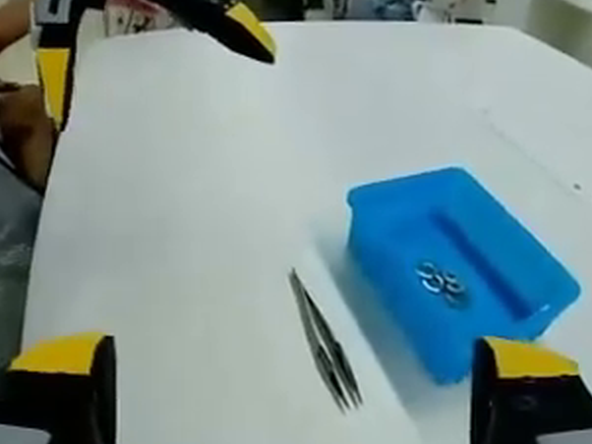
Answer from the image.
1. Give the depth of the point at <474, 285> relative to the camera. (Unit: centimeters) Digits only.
32.0
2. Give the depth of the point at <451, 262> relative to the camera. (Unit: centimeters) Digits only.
33.8
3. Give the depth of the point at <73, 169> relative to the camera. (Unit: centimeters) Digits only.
40.3
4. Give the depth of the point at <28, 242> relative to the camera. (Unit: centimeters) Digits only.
34.5
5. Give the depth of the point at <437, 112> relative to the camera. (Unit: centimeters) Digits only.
55.6
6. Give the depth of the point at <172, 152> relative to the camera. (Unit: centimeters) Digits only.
44.2
